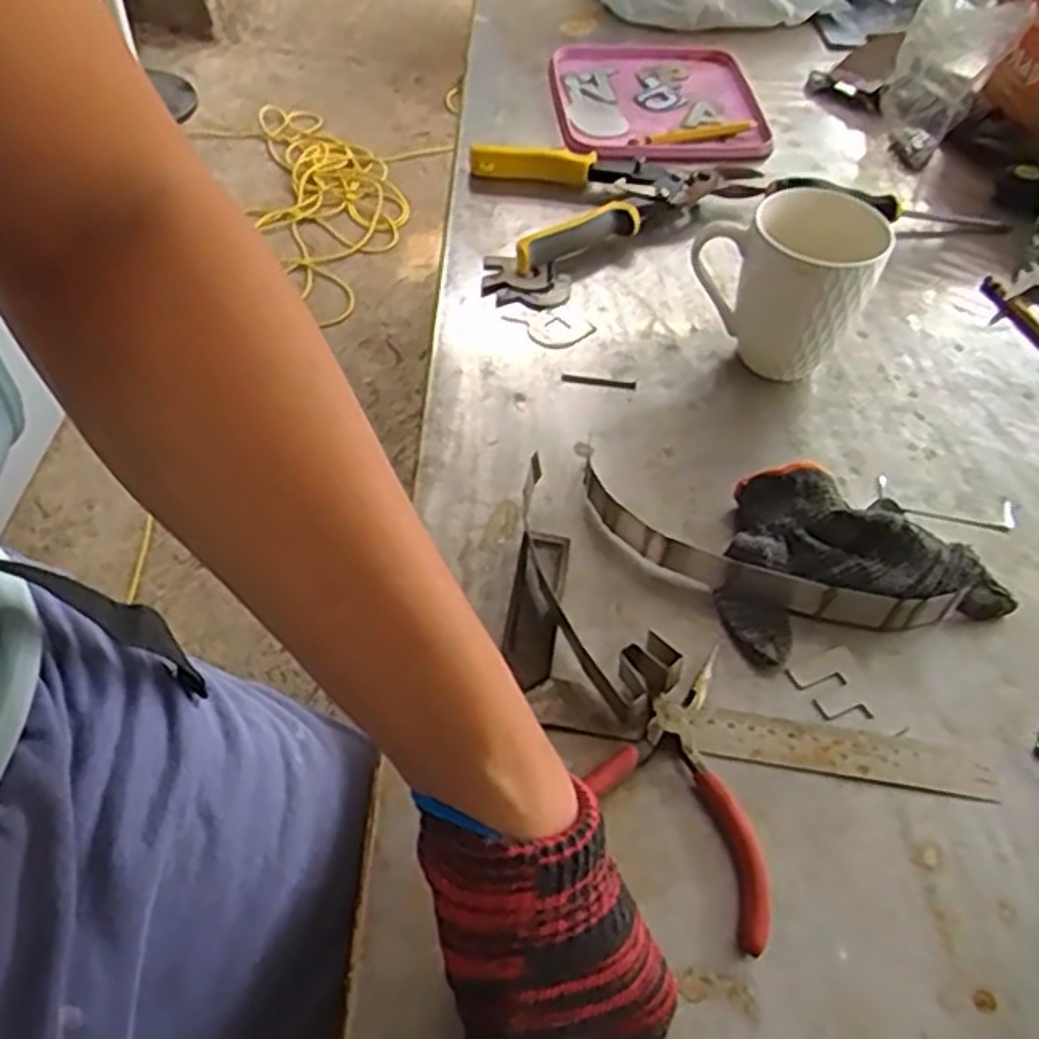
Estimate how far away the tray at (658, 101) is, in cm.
85.1
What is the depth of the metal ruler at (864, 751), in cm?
44.6
